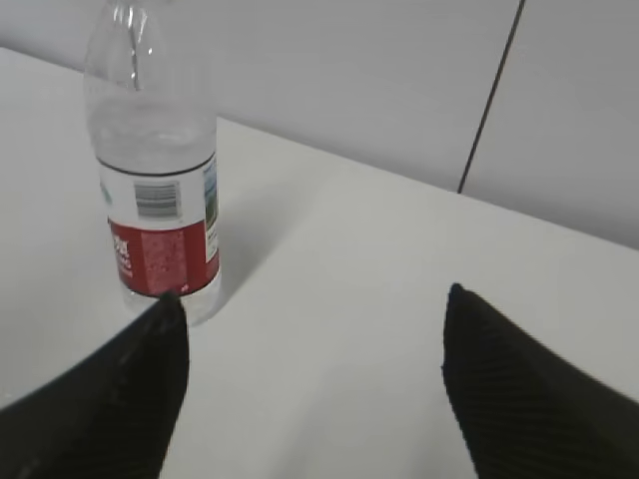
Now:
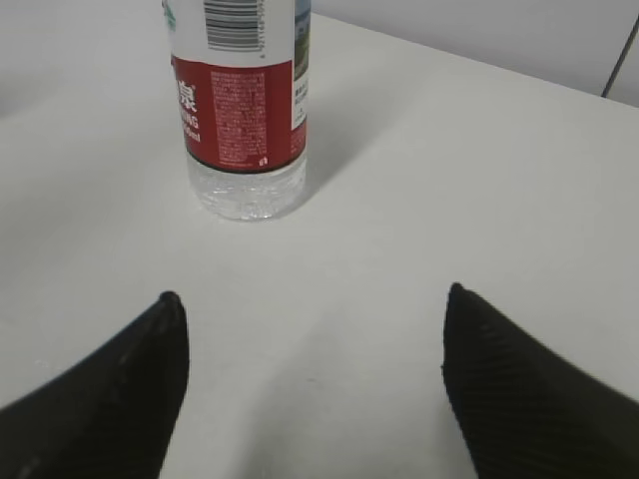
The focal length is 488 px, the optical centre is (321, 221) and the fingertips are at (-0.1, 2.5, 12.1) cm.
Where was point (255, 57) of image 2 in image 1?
[175, 222]
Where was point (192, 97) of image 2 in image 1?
[125, 247]
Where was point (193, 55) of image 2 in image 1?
[126, 222]
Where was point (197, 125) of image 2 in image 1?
[129, 265]
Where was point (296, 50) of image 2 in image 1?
[206, 211]
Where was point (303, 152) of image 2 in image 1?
[217, 271]
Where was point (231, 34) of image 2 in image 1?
[156, 210]
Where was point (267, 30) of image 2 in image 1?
[184, 205]
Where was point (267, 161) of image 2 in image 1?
[188, 287]
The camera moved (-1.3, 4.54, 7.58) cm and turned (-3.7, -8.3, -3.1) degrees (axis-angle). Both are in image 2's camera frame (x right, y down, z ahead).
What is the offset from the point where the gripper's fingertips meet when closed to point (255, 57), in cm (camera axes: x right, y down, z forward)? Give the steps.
In image 1: (175, 222)
Lens distortion: small
Corrected for the turn = (175, 222) rotated by (3.7, 8.3, 3.1) degrees = (250, 185)
Disparity in y = 185 - 57 = 128 px
Pixels from centre = 185 - 221 = -36 px
Depth = (focal length * move down - pixels from centre * move ahead) / disparity = (488 * 4.54 - (-36) * 7.58) / 128 = (2215.52 - (-272.88)) / 128 = 2488.4 / 128 = 19.4 cm
Right of the camera = (x - centre x) * depth / focal length = (255 - 321) * 19.4 / 488 = -2.6 cm
Down from the camera = (y - centre y) * depth / focal length = (57 - 221) * 19.4 / 488 = -6.5 cm
Offset = (right, down, depth) - fingertips = (-2.6, -6.5, 19.4) - (-0.1, 2.5, 12.1) = (-2.5, -9.0, 7.3) cm
Between the fingers? no
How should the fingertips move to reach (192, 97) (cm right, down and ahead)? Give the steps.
In image 1: (125, 247)
Lens distortion: small
Corrected for the turn = (125, 247) rotated by (3.7, 8.3, 3.1) degrees = (203, 207)
Disparity in y = 207 - 97 = 110 px
Pixels from centre = 207 - 221 = -14 px
Depth = (focal length * move down - pixels from centre * move ahead) / disparity = (488 * 4.54 - (-14) * 7.58) / 110 = (2215.52 - (-106.12)) / 110 = 2321.64 / 110 = 21.1 cm
Right of the camera = (x - centre x) * depth / focal length = (192 - 321) * 21.1 / 488 = -5.6 cm
Down from the camera = (y - centre y) * depth / focal length = (97 - 221) * 21.1 / 488 = -5.4 cm
Offset = (right, down, depth) - fingertips = (-5.6, -5.4, 21.1) - (-0.1, 2.5, 12.1) = (-5.5, -7.9, 9.0) cm
Between the fingers? no
